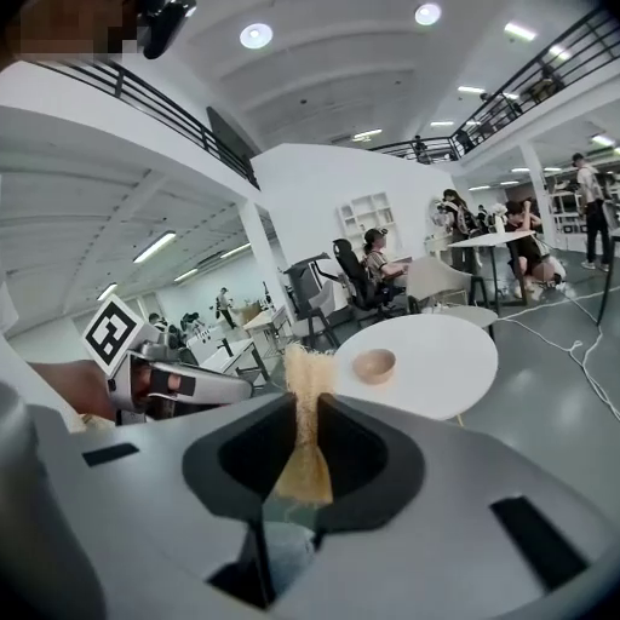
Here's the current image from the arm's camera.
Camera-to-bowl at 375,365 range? 48.4 centimeters
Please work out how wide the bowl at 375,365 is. 11.6 centimeters
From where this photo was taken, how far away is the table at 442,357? 42.7 centimeters
